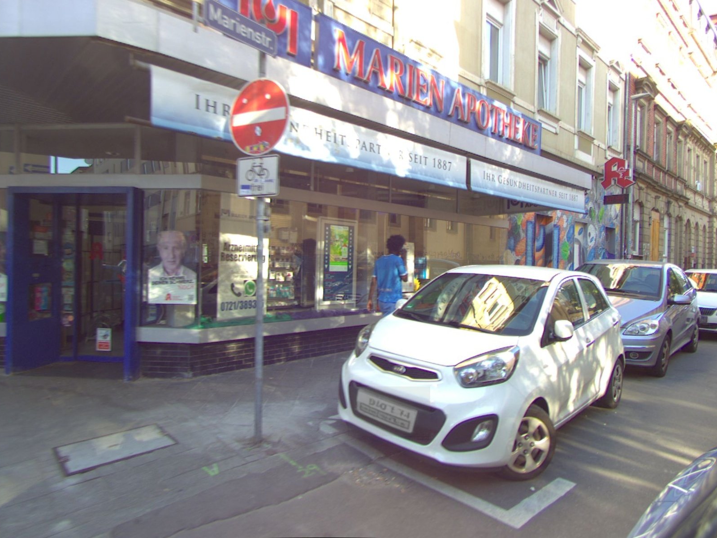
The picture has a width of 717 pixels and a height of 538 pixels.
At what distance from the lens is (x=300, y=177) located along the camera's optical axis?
8657 millimetres

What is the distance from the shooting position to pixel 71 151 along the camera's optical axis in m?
6.43

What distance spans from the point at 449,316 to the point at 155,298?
341cm

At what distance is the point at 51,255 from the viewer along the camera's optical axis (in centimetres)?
574

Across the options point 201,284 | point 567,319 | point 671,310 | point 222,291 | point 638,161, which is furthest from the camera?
point 638,161

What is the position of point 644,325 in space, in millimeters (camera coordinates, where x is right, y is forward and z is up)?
(3888, 6406, -737)

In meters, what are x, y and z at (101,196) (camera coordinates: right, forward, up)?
(-3.16, 5.24, 0.86)

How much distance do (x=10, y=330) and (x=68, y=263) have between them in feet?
3.91

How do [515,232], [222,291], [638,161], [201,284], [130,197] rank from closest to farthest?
[130,197]
[222,291]
[201,284]
[515,232]
[638,161]

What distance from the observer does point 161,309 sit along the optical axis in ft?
19.0

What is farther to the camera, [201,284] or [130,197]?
[201,284]

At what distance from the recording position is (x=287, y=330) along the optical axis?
19.8ft

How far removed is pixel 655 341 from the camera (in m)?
6.32

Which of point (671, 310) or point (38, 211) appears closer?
point (671, 310)

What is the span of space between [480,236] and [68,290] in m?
8.62

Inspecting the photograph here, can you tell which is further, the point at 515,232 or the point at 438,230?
the point at 515,232

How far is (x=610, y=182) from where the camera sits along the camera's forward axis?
48.0ft

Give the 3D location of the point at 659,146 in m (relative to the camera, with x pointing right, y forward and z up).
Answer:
(13.01, 20.30, 5.11)

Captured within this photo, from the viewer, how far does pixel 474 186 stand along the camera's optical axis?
664cm

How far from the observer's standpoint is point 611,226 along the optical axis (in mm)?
16178

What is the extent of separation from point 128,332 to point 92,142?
280 cm

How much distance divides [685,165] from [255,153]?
26.3 meters

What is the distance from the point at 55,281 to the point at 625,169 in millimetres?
15363
